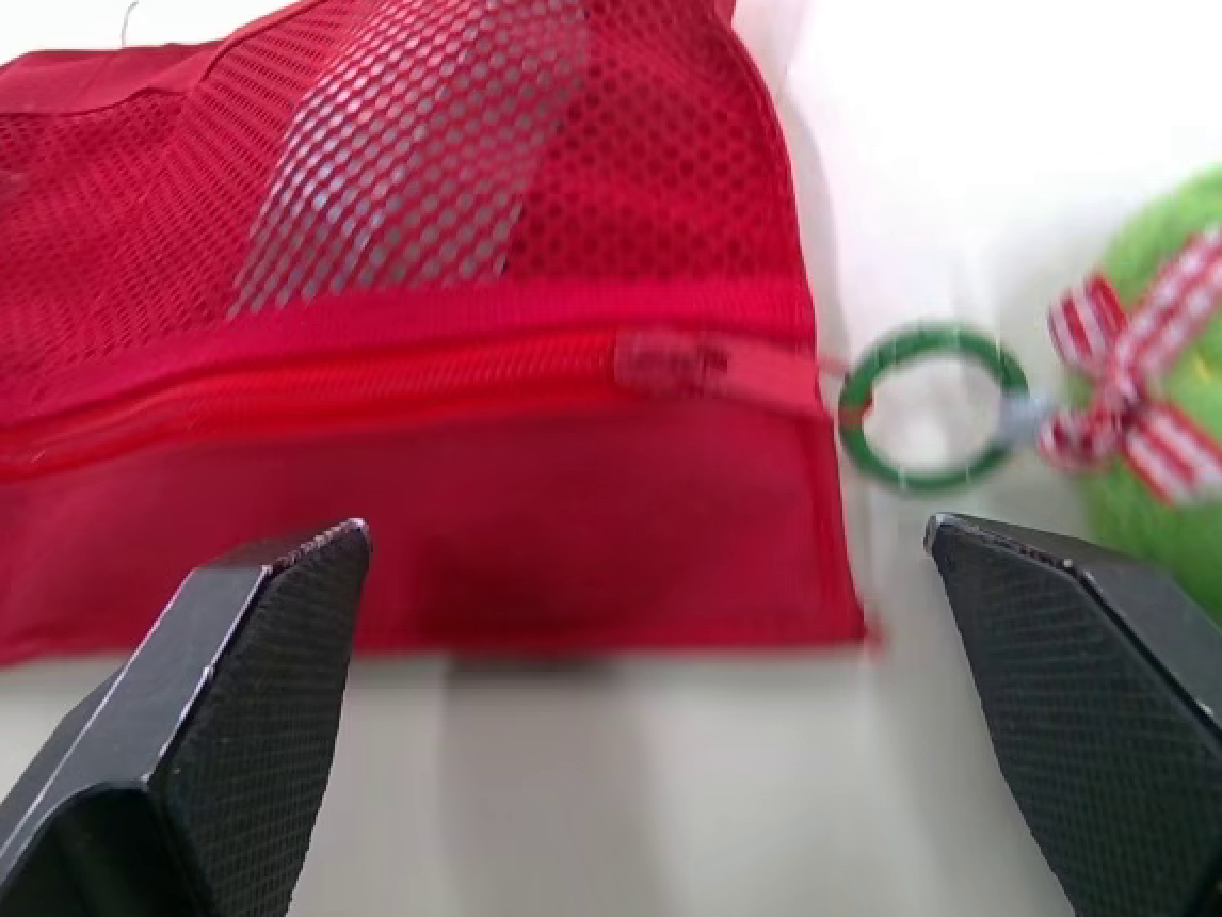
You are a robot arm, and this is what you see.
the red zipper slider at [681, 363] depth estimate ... 9.9 cm.
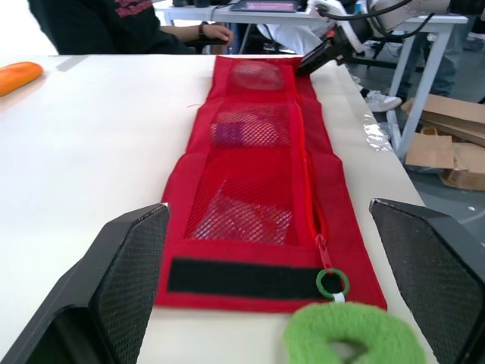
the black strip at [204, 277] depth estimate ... 21.2 cm.
